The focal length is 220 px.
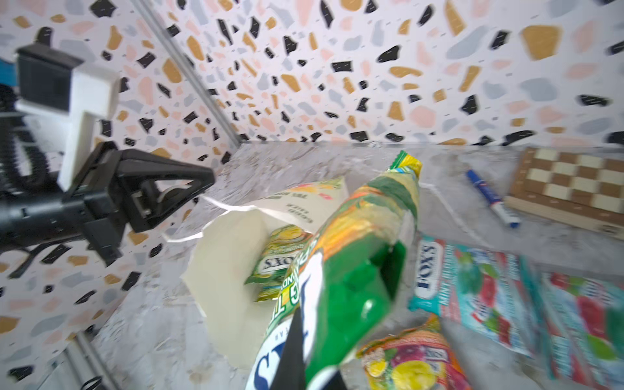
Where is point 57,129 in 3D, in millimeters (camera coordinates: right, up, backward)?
(-181, 44, -158)

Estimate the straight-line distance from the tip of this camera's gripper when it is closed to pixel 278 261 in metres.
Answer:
0.310

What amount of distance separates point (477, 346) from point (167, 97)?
3.064 feet

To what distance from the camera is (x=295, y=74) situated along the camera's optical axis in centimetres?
58.9

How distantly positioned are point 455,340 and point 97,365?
0.752 metres

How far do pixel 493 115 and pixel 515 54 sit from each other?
0.114 meters

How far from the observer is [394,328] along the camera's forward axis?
13.71 inches

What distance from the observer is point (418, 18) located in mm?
398

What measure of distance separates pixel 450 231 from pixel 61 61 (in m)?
0.520

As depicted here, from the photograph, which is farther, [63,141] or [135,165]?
[135,165]

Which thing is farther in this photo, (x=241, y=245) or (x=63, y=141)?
(x=241, y=245)

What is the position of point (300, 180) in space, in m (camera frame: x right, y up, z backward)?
(-0.021, 0.037, -0.633)

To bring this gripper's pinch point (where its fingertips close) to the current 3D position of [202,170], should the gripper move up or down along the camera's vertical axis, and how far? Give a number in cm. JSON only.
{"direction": "up", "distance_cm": 7.5}

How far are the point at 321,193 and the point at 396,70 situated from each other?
13.67 inches

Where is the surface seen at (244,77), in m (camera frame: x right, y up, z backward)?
(-0.192, 0.334, -0.668)

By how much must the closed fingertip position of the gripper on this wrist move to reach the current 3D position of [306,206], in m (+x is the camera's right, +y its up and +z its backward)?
(-0.002, 0.036, -0.181)

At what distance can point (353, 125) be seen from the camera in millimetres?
635

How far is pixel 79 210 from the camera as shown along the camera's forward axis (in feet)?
0.532

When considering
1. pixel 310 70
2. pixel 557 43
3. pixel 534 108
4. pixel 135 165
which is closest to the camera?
pixel 135 165

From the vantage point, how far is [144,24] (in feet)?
2.062

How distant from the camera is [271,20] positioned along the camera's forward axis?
0.509 m

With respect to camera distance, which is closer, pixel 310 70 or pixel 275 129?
pixel 310 70

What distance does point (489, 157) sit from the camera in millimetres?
465

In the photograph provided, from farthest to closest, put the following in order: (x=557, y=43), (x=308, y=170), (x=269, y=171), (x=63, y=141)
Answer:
(x=269, y=171) → (x=308, y=170) → (x=557, y=43) → (x=63, y=141)

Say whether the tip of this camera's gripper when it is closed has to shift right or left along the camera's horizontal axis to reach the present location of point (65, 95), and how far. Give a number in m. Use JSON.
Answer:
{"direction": "left", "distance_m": 0.166}

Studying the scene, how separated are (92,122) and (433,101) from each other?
57.2cm

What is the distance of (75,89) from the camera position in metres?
0.149
